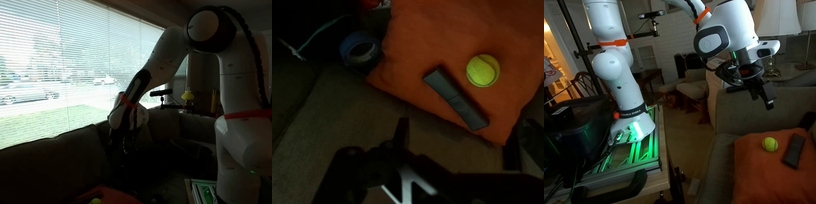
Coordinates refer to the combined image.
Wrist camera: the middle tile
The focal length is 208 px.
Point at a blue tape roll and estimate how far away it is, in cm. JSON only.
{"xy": [347, 49], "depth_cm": 51.1}
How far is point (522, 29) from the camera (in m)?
0.393
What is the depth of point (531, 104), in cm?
61.7
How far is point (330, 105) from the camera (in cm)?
51.8
